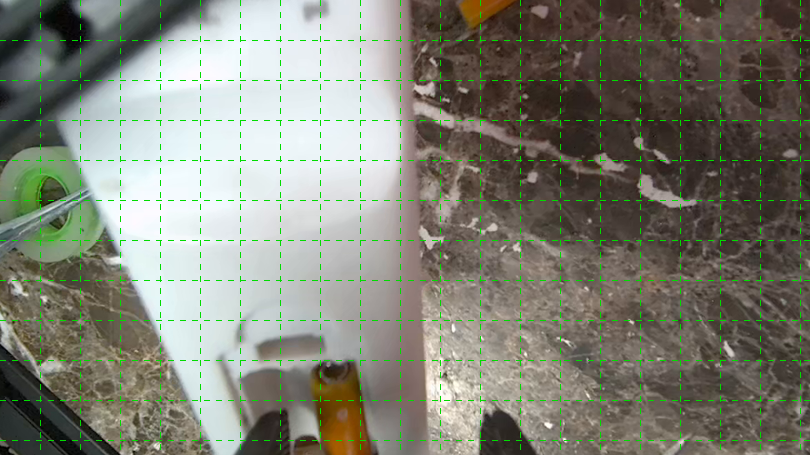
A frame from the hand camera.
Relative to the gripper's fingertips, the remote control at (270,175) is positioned 1 cm to the left, 6 cm up and 0 cm back.
